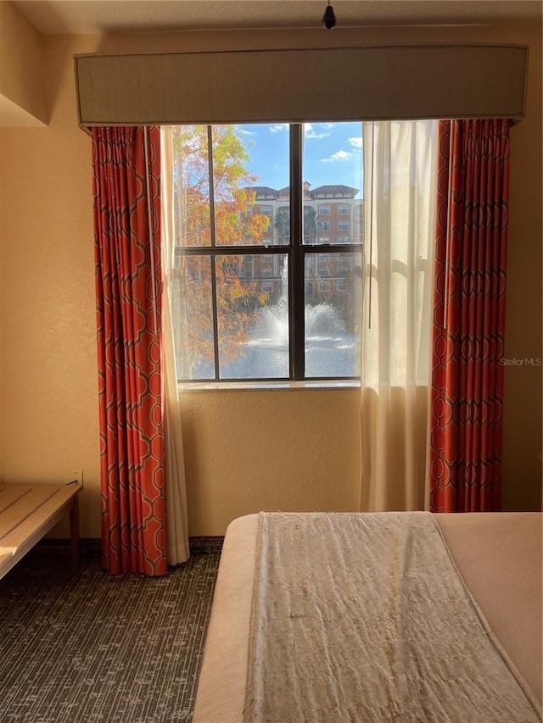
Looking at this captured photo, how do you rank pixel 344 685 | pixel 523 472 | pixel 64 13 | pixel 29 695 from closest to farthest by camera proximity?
pixel 344 685, pixel 29 695, pixel 64 13, pixel 523 472

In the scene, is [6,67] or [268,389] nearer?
[6,67]

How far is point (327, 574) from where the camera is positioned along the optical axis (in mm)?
1731

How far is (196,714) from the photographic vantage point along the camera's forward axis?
126 cm

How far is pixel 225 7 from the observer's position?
2.50 m

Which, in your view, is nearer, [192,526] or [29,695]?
[29,695]

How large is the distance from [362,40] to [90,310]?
188 centimetres

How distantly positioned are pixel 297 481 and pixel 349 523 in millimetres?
1058

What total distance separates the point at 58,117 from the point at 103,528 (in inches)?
81.9

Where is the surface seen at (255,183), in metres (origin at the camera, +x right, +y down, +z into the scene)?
(-0.08, -0.93, 3.00)

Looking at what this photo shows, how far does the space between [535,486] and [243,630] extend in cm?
217

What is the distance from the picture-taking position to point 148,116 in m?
2.62

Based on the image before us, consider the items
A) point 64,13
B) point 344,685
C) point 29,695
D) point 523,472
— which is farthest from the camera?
point 523,472

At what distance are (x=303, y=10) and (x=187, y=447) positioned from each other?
217 centimetres

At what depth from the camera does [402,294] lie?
2.92m

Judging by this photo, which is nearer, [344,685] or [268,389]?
[344,685]

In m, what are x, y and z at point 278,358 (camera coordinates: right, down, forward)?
(0.04, -0.01, 3.14)

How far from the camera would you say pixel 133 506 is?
9.68 ft

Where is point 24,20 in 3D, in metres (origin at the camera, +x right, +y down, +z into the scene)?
(-1.11, -1.54, 2.58)

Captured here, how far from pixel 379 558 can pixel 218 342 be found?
1600 millimetres

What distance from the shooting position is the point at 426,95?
8.50 ft

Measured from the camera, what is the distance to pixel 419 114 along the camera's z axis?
8.55 ft

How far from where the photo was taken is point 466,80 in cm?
258
